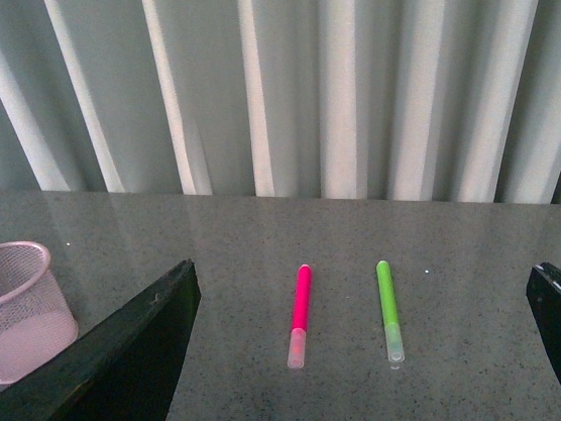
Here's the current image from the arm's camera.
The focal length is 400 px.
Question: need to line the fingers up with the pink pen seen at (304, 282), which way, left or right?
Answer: left

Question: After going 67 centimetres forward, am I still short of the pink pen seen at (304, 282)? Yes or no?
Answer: no

